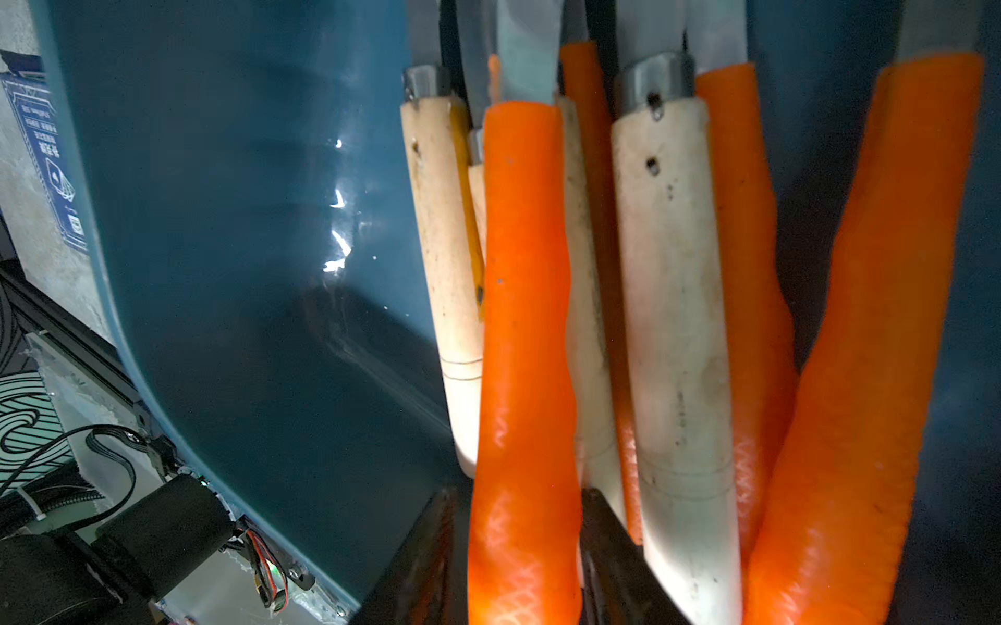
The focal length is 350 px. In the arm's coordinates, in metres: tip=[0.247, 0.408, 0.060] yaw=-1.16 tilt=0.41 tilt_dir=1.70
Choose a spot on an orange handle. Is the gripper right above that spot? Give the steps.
Orange handle: pixel (825, 558)
Spot straight below the gripper: (512, 509)
Offset right in the picture ≈ 0.071 m
Offset up in the picture ≈ 0.005 m (measured parallel to the ground, though from here the point appears below the landing spot)
Picture right, in the arm's axes = (cos(yaw), sin(yaw)) = (cos(-1.16), sin(-1.16)) = (0.399, -0.917)
Picture up, in the arm's axes = (-sin(yaw), cos(yaw)) = (0.917, 0.399)
Move = offset right × picture right + offset up × picture up = 0.071 × (0.399, -0.917) + 0.005 × (0.917, 0.399) = (0.033, -0.063) m
New position = tip + move = (0.247, 0.408) + (0.033, -0.063) = (0.280, 0.345) m
Length of the move = √(0.033² + (-0.063)²) = 0.071 m
Lined up (within 0.02 m)? 0.071 ≥ 0.02, so no
